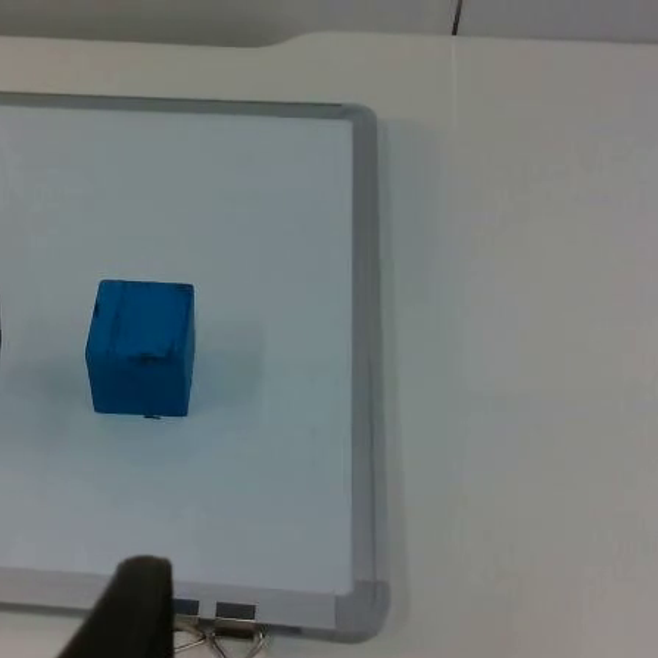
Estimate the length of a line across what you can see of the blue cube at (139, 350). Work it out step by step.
Physical span ~ 6.7 cm
Edges: (136, 413), (143, 281)
Span in pixels = sqrt((143 - 136)**2 + (413 - 281)**2) = 132 px
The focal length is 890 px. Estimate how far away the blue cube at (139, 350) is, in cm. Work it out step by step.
Depth = focal length * physical span / span in pixels = 890 * 6.7 / 132 = 45.2 cm
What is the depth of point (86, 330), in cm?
50.2
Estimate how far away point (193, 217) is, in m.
0.560
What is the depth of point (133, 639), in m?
0.094
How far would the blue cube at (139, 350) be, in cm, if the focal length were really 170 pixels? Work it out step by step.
Depth = focal length * physical span / span in pixels = 170 * 6.7 / 132 = 8.6 cm
